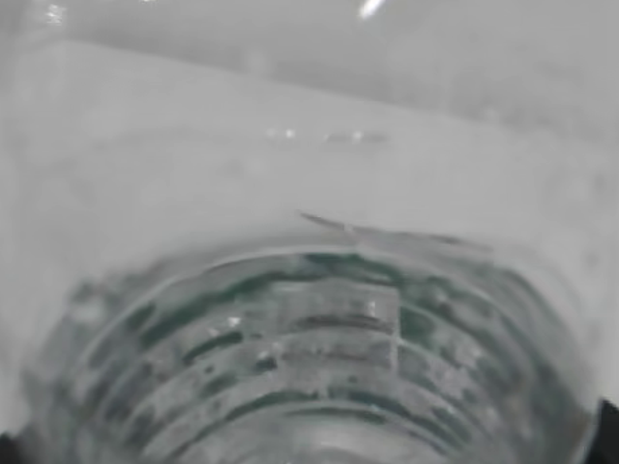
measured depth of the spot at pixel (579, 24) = 31.3 centimeters
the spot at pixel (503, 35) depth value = 33.1 centimeters
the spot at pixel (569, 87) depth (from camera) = 32.8 centimeters
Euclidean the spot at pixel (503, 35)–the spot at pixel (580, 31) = 3.6 centimeters
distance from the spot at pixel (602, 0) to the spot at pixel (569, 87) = 4.3 centimeters
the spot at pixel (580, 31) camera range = 31.4 centimeters
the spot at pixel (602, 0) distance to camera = 30.2 centimeters
